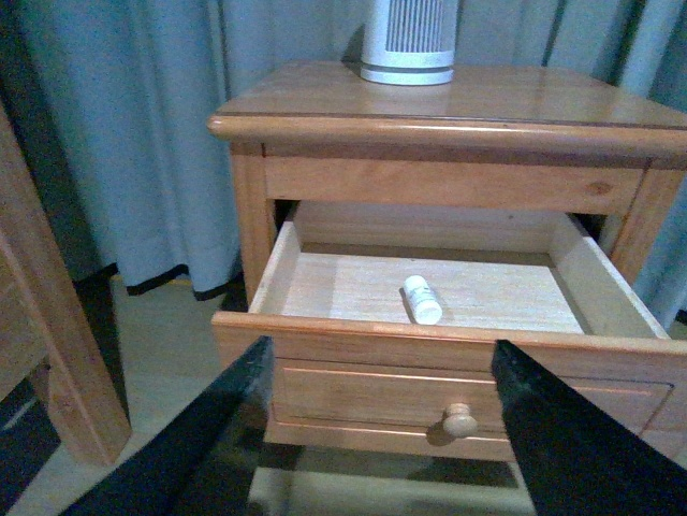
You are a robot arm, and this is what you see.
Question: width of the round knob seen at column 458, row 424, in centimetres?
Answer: 2.3 centimetres

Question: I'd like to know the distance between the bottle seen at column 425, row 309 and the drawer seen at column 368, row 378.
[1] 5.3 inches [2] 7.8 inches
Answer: [1] 5.3 inches

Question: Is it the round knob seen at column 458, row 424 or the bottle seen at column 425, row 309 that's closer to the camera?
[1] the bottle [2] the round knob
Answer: [2] the round knob

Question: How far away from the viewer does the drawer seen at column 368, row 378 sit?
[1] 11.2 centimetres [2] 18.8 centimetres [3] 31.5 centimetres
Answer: [3] 31.5 centimetres

